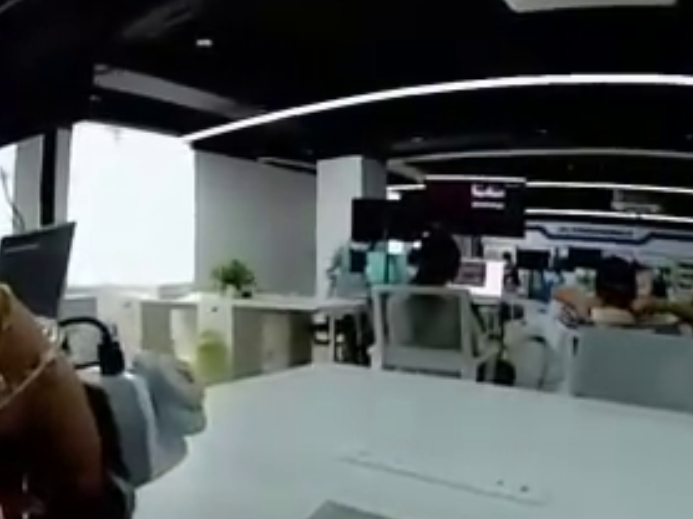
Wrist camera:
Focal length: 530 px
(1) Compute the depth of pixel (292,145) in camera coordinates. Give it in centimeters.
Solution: About 596.1 cm.
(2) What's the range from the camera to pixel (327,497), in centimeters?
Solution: The camera is 55.0 cm from pixel (327,497).
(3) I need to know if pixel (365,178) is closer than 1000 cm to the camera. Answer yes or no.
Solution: yes
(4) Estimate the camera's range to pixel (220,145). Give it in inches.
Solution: That's 222.6 in.
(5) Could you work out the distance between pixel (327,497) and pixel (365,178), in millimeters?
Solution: Roughly 5401 mm.
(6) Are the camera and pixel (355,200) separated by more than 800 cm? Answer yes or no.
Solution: no
